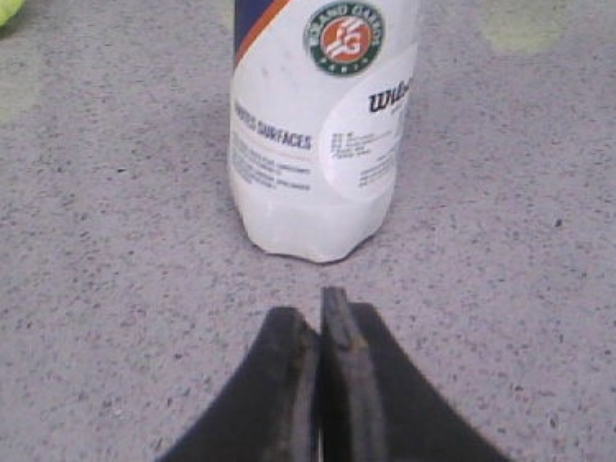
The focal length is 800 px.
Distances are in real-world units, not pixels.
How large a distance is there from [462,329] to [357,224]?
61 mm

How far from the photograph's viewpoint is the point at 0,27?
1.586ft

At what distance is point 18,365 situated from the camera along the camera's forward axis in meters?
0.304

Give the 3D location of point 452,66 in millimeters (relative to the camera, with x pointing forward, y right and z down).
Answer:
(486, 88, -100)

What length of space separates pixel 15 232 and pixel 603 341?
253 millimetres

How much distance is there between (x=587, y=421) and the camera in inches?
11.92

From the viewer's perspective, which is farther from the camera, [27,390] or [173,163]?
[173,163]

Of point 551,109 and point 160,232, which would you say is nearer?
point 160,232

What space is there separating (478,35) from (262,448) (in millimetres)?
476

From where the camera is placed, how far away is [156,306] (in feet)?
1.079

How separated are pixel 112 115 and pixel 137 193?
0.066 meters

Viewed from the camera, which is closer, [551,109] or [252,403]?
[252,403]

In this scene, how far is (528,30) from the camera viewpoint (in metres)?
0.527

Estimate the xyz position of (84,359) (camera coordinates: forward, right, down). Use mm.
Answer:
(307, -83, 48)

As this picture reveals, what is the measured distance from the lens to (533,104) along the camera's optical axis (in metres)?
0.461

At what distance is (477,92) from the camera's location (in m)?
0.466

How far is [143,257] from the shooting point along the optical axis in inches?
13.75

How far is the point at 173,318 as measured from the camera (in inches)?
12.80

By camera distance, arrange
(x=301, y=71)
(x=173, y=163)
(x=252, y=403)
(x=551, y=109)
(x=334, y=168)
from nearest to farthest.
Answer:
(x=252, y=403) → (x=301, y=71) → (x=334, y=168) → (x=173, y=163) → (x=551, y=109)

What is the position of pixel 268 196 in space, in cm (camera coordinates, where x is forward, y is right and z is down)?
(32.7, -1.6, -1.4)

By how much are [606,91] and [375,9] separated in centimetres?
26.4

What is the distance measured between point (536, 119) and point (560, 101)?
0.027 metres

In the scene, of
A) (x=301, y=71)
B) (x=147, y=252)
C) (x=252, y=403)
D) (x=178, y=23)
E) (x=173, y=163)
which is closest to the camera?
(x=252, y=403)
